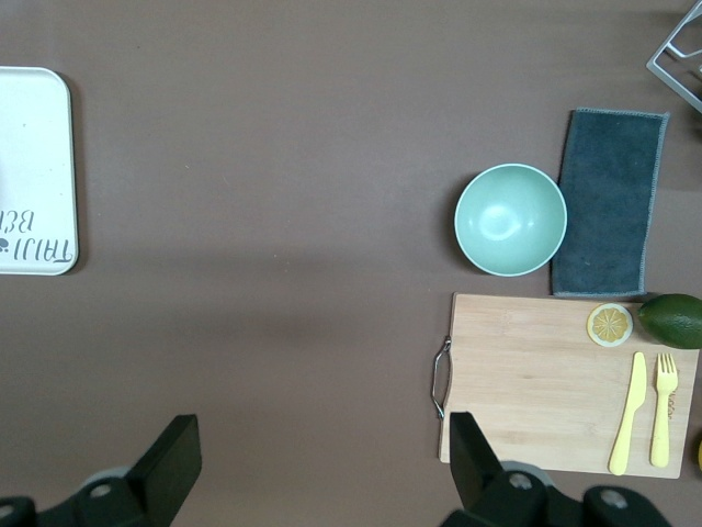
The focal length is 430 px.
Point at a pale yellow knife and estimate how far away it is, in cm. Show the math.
Location: (637, 384)
Edge pixels: (616, 475), (643, 358)
Size in pixels = sqrt((643 - 616)^2 + (475 - 358)^2) = 120 px
Physical size: about 16.5 cm
Depth = focal length * physical size / size in pixels = 430 * 16.5 / 120 = 59.1 cm
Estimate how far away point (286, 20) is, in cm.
52.8
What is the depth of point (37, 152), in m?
0.552
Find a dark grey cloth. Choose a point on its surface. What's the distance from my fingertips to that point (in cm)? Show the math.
Where the fingertips would meet: at (325, 419), depth: about 16.4 cm
Dark grey cloth: at (612, 147), depth: about 53.5 cm
Forward = object depth - fingertip depth = 53.5 - 16.4 = 37.1 cm
Right of the fingertips: about 34.0 cm
Down from the fingertips: about -20.9 cm
Straight-line distance = sqrt(forward^2 + right^2 + down^2) = sqrt(37.1^2 + 34.0^2 + (-20.9)^2) = 54.5 cm
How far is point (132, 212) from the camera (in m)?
0.560
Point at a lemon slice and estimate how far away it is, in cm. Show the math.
Location: (610, 324)
Edge pixels: (587, 324), (632, 324)
Size in pixels = 632 - 587 = 45 px
Physical size: about 5.9 cm
Depth = focal length * physical size / size in pixels = 430 * 5.9 / 45 = 56.4 cm
